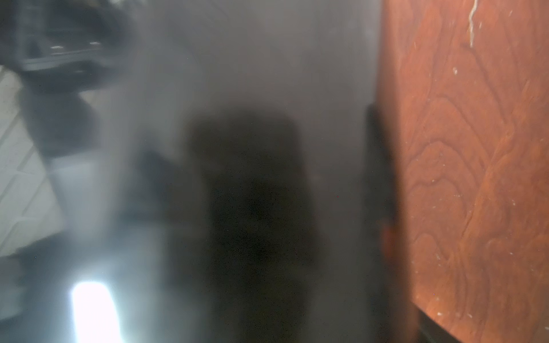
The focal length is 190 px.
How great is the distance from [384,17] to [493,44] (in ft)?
0.30

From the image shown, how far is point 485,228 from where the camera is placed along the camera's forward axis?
0.14m

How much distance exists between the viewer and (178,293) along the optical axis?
0.473 ft

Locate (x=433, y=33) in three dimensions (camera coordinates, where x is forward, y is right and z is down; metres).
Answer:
(0.181, 0.160, -0.118)

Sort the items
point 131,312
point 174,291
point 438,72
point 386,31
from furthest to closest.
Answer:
point 386,31
point 438,72
point 174,291
point 131,312

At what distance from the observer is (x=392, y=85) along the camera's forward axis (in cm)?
18.4

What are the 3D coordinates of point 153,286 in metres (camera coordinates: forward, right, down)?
(0.078, -0.045, 0.044)

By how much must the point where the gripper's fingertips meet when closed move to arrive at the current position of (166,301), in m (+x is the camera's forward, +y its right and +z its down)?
(0.050, -0.074, 0.043)

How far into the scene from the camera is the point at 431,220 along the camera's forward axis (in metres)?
0.15

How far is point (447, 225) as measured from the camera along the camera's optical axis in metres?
0.15

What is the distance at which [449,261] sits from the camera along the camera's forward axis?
14.2 cm

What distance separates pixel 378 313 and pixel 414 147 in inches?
5.36

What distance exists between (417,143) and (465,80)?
6.4 centimetres

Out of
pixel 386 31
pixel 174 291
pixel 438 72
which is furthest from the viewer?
pixel 386 31

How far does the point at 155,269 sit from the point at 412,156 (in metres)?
0.23

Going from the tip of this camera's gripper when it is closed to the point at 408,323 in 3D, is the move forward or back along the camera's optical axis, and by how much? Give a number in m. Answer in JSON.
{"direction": "back", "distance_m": 0.026}

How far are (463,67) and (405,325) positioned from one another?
8.08 inches

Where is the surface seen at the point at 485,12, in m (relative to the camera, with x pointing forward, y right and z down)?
(0.170, 0.195, -0.128)

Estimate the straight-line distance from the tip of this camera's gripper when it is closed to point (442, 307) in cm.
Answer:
14.0

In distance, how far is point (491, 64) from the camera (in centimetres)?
16.0

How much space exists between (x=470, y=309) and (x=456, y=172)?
9.0cm

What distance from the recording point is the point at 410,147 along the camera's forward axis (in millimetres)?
167

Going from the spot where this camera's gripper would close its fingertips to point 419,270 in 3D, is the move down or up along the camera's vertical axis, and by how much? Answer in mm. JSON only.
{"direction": "down", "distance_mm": 22}

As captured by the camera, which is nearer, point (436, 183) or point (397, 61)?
point (436, 183)

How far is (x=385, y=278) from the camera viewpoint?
0.15 metres

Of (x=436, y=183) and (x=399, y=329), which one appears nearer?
(x=399, y=329)

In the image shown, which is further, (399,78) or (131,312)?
(399,78)
